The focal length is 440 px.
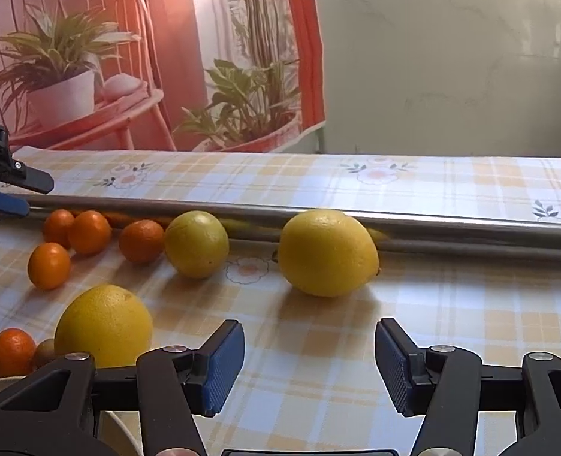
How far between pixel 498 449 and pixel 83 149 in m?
0.850

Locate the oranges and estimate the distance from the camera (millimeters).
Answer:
[88,232], 349 millimeters

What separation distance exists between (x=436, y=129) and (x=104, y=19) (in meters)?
1.016

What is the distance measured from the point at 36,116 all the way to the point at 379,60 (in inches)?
37.83

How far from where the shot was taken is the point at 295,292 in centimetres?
29.5

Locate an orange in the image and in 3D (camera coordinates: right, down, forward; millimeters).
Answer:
(10, 352), at (-170, 77, 237)

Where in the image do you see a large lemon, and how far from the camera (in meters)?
[329, 253], 0.260 meters

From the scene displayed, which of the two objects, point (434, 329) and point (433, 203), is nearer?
point (434, 329)

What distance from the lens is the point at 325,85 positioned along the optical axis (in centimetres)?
133.4

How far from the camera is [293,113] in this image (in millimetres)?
1177

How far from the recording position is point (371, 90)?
51.62 inches

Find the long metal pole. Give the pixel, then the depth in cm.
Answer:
(451,230), 28.5 cm

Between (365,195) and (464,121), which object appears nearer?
(365,195)

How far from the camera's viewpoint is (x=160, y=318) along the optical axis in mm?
290

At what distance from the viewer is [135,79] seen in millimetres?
851

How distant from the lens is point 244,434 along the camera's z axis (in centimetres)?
21.0

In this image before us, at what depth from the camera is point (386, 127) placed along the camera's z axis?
1366 millimetres

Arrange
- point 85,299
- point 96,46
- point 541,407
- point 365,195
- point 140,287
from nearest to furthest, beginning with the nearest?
point 541,407
point 85,299
point 140,287
point 365,195
point 96,46

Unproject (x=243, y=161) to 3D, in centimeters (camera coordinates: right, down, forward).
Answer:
(-4.0, -7.1, 47.9)

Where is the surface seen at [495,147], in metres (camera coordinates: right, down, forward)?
(0.683, -0.259, 1.299)

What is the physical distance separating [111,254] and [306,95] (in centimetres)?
93.8
